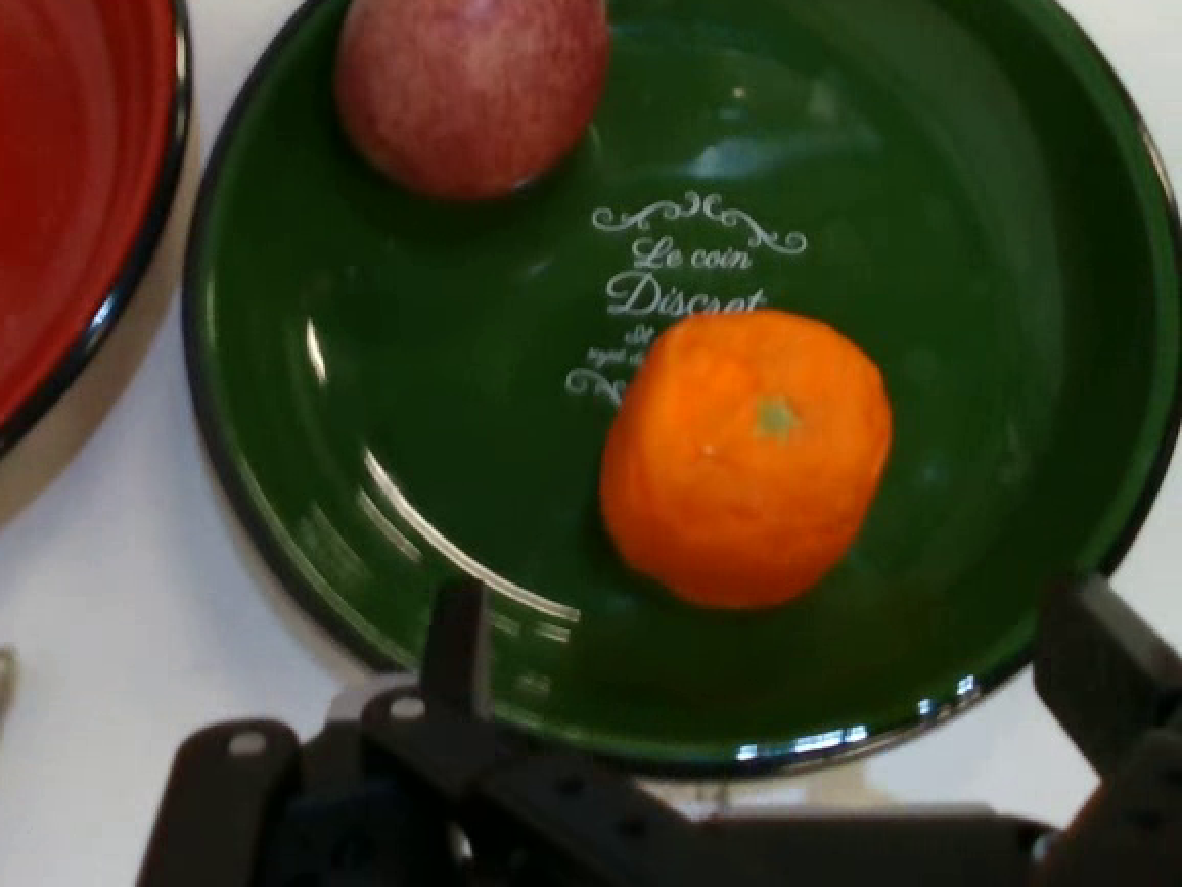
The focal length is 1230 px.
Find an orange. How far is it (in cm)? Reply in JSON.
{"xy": [745, 454], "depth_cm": 24.4}
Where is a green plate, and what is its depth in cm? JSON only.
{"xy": [387, 415], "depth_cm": 29.9}
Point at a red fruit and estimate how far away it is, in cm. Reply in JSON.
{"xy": [473, 54], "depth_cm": 26.8}
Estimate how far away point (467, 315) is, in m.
0.31
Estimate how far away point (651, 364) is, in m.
0.26
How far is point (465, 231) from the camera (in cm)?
31.3
